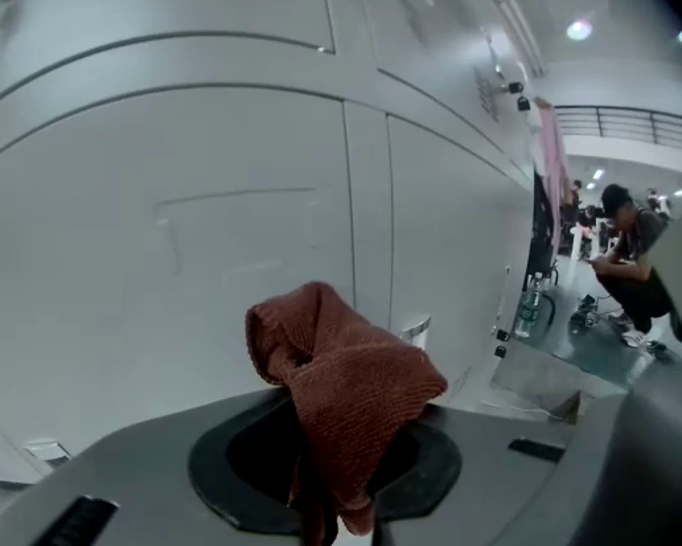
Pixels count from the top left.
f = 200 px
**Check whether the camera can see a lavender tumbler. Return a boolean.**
False

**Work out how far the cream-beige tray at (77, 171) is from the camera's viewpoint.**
Can't see any cream-beige tray

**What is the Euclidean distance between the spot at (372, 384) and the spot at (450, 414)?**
Around 3.3 cm

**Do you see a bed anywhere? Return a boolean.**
False

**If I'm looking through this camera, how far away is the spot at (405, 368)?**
Around 7.3 cm

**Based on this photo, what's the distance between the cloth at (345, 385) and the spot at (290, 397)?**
Around 2.5 cm

